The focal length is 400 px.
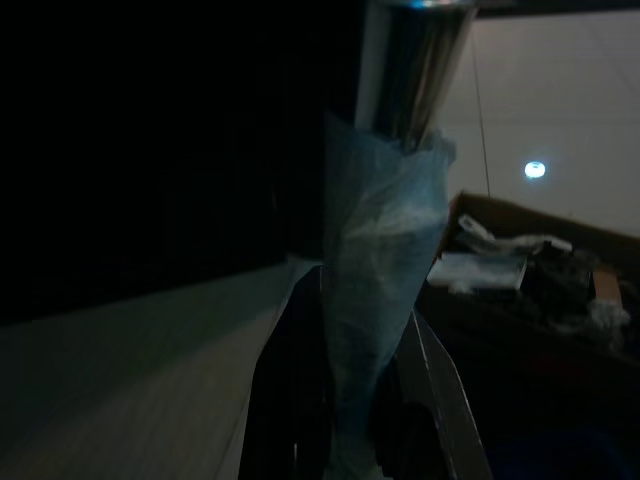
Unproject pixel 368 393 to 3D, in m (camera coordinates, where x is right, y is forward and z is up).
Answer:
(0.008, 0.069, -0.026)

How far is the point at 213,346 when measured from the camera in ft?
2.847

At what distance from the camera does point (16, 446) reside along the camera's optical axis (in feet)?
2.647

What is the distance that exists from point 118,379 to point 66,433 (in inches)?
5.40

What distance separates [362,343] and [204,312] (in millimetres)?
917

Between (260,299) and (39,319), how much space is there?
0.544 metres

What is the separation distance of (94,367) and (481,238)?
0.885 m

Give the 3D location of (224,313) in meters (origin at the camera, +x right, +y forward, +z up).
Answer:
(-0.224, 0.916, -0.164)

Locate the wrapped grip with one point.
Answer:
(376,299)

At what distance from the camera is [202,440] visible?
2.456ft

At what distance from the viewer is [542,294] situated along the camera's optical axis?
714 mm

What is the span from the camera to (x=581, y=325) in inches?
26.51

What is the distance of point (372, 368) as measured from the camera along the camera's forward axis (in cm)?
6.6

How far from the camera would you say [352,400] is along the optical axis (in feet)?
0.230

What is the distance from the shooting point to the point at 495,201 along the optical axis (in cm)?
84.3
